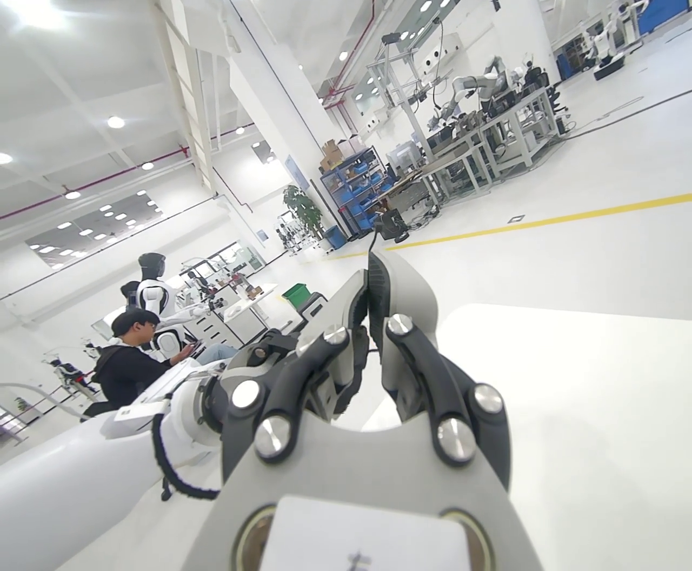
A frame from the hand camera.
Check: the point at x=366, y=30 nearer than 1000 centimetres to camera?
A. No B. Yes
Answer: B
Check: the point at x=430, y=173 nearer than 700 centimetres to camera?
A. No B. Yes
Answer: B
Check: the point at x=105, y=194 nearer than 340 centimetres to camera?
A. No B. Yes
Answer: A
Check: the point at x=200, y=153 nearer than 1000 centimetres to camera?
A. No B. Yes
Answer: B
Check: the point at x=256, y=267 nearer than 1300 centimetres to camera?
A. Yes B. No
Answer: A
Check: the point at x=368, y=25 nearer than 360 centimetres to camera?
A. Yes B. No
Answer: B
